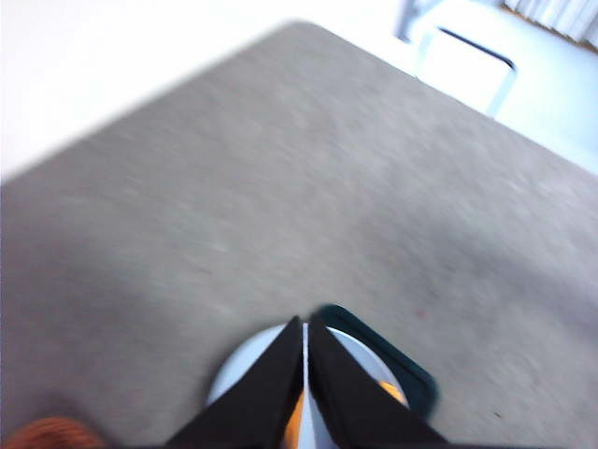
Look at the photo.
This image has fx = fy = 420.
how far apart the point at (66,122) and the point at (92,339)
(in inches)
It comes to 13.1 inches.
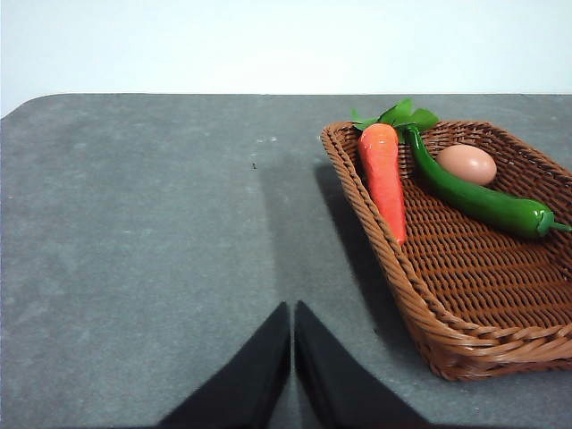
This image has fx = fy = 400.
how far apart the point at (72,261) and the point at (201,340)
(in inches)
It comes to 5.4 inches.
